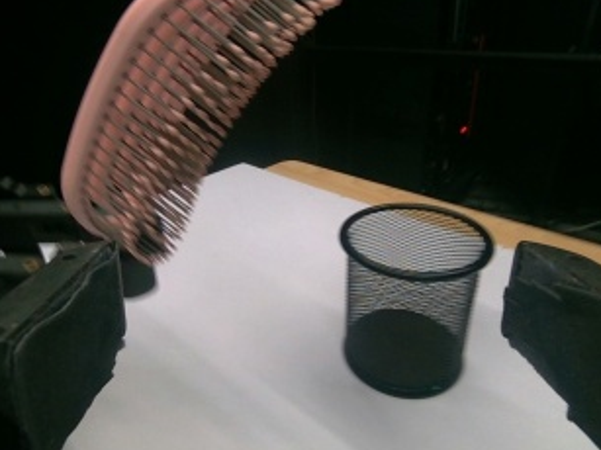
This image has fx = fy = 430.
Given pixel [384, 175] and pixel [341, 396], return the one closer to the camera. pixel [341, 396]
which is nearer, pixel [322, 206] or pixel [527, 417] pixel [527, 417]
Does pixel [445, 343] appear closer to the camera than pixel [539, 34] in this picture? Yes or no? Yes
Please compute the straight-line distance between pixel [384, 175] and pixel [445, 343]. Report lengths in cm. 146.0
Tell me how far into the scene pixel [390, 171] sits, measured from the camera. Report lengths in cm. 166.0
